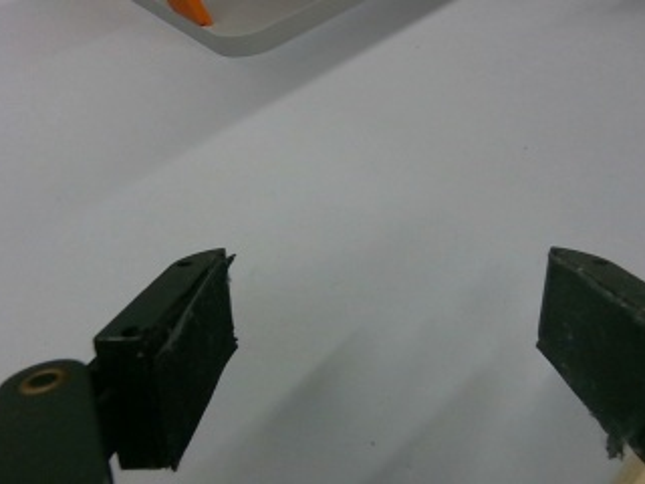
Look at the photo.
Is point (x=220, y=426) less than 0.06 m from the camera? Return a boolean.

false

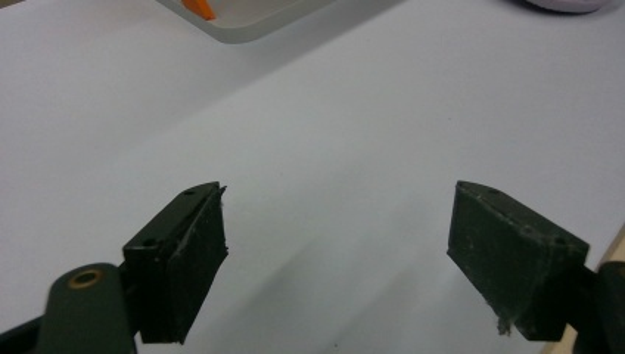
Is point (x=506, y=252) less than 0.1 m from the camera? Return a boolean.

true

